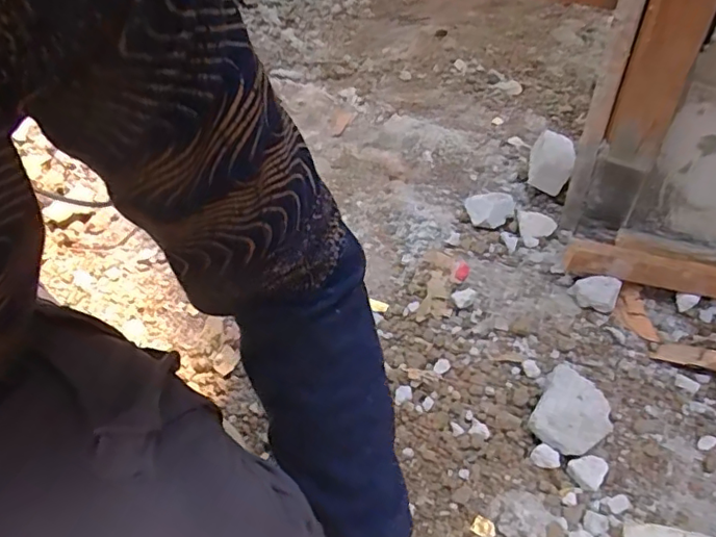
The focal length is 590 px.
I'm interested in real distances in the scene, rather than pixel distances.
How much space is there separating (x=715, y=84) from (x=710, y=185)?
0.402 ft

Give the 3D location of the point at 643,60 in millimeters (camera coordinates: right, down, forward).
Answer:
(276, -200, 574)

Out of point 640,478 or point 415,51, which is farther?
point 415,51

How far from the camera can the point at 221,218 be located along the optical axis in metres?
0.279

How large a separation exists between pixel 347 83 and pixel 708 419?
747 mm

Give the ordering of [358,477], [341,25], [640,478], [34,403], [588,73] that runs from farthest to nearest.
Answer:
[341,25] > [588,73] > [640,478] > [358,477] > [34,403]

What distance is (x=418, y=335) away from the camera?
66.9cm

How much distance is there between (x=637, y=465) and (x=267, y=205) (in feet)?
1.493

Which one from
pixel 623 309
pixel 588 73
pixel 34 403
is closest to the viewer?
pixel 34 403

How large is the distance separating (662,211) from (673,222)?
0.072 feet

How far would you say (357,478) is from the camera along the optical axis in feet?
1.228

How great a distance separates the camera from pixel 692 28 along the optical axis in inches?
20.75

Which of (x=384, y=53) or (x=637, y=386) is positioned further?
(x=384, y=53)

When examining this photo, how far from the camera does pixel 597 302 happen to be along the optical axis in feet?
2.115

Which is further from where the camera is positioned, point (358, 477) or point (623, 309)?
point (623, 309)

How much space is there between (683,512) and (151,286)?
2.005 ft

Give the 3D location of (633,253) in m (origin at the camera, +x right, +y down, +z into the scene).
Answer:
(0.295, -0.016, 0.637)

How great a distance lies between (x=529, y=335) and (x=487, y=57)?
651 mm

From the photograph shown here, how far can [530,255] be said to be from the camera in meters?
0.731

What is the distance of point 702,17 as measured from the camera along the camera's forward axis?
51.8cm

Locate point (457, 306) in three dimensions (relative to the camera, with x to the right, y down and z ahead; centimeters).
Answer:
(11.3, 4.3, 67.9)

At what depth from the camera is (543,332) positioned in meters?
0.649

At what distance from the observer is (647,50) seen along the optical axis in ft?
1.841
